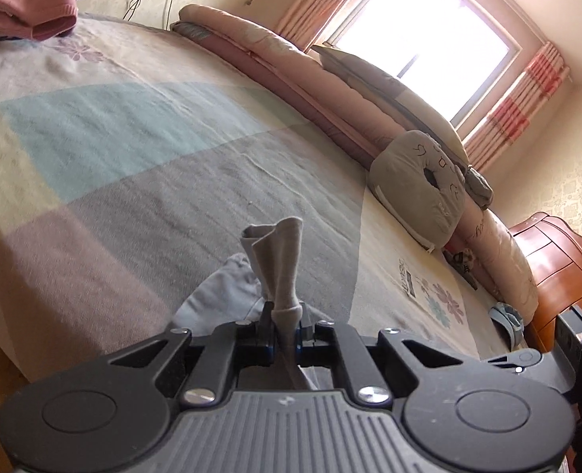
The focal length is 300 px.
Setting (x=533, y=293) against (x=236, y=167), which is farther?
(x=533, y=293)

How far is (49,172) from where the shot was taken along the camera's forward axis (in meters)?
0.168

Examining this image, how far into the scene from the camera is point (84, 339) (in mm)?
121

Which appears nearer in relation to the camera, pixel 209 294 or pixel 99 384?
pixel 99 384

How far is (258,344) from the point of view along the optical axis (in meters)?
0.096

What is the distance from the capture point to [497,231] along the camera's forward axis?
92.3 centimetres

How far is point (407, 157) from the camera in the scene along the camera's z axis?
0.748 meters

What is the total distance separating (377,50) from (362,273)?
263.3 cm

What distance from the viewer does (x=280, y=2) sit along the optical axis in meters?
1.967

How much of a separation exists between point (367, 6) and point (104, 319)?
9.843 feet

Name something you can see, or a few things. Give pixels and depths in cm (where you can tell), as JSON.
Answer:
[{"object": "wooden headboard", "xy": [555, 265]}, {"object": "grey cushion", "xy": [420, 194], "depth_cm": 71.0}, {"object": "garment", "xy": [279, 261]}, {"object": "blue cap", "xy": [506, 317], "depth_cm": 72.1}]

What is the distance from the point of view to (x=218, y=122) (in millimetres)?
430

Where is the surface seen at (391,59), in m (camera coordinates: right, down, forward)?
(0.912, -1.600, 2.232)

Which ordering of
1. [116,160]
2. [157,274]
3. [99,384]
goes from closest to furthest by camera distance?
[99,384] → [157,274] → [116,160]

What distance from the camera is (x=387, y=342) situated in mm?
86

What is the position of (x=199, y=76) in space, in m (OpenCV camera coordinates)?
(-0.198, -0.350, 0.560)

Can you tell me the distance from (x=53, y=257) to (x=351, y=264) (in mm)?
312

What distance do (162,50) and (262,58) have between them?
15.83 inches
